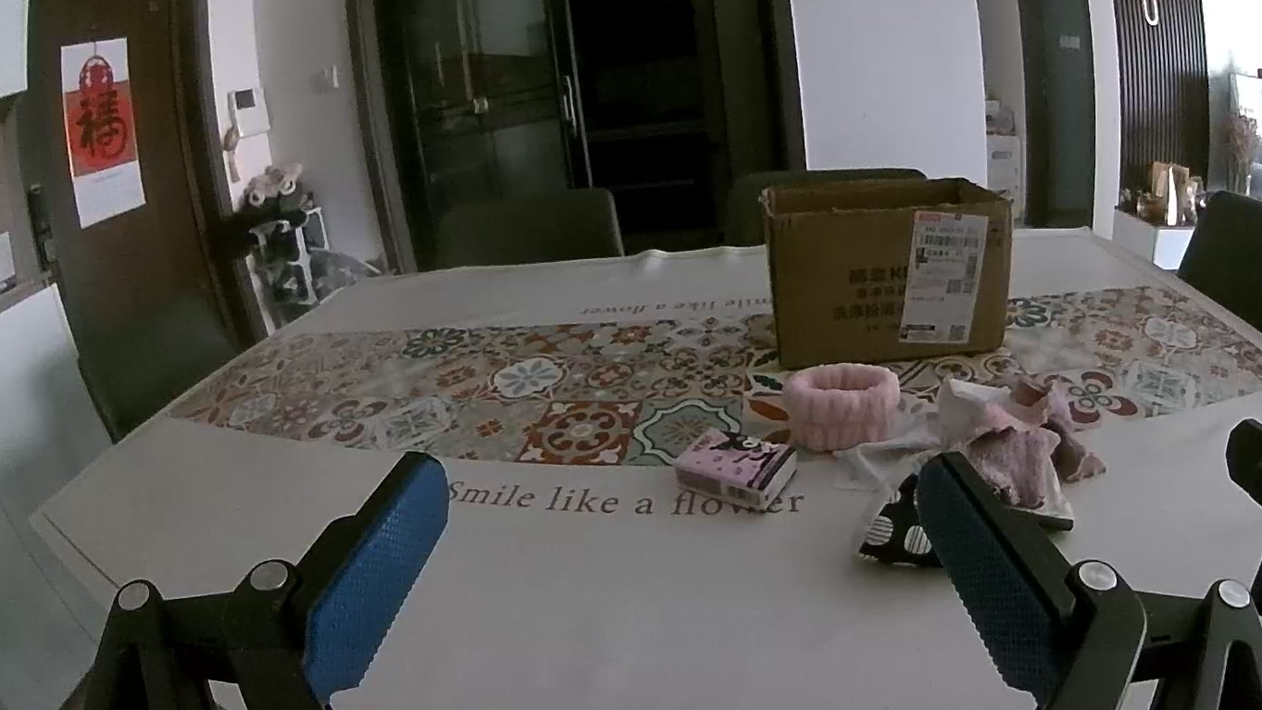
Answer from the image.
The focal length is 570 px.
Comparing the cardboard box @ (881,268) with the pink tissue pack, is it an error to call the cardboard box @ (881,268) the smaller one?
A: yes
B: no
A
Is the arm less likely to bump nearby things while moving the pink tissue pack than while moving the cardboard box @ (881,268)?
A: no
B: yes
B
